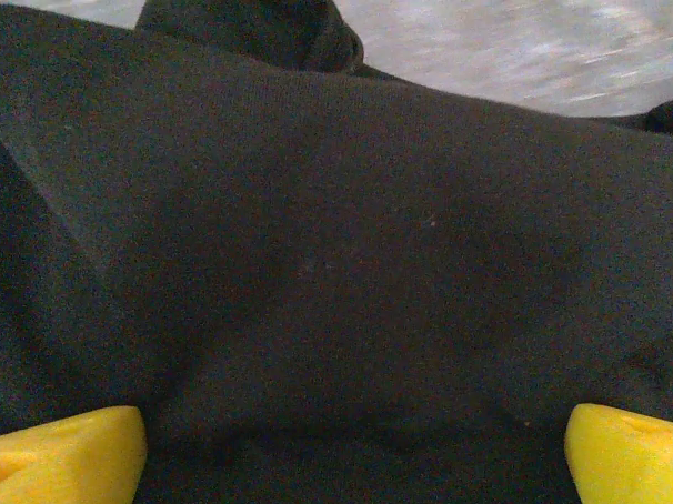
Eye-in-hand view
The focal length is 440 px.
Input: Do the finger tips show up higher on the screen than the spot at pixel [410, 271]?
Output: no
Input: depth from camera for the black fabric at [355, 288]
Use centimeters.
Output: 8.6cm
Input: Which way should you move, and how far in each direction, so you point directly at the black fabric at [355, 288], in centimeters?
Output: left by 0.0cm, then up by 3.0cm
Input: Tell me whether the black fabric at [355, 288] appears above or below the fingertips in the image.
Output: above
